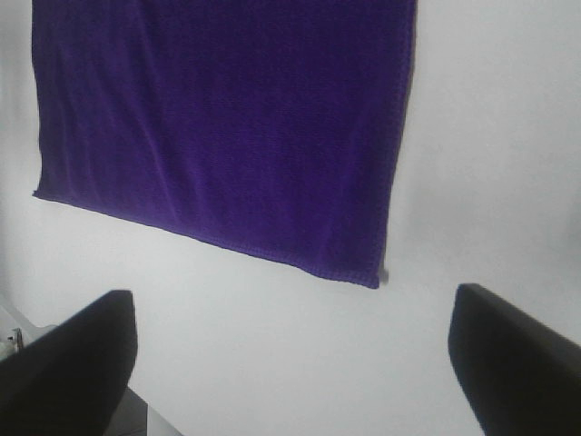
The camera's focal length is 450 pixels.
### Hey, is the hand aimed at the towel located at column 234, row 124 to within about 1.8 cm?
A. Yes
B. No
B

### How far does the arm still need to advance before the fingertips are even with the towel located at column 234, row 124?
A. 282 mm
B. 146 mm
B

